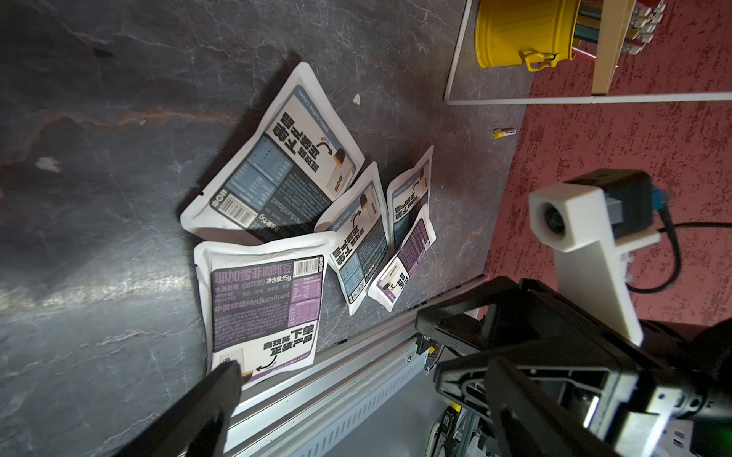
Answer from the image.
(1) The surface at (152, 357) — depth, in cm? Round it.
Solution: 15 cm
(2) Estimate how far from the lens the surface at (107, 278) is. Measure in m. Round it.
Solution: 0.13 m
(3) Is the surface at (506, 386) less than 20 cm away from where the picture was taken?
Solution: Yep
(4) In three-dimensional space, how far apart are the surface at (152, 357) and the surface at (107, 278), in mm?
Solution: 54 mm
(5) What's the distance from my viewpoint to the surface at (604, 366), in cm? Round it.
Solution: 12 cm
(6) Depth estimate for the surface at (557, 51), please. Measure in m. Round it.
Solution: 0.32 m
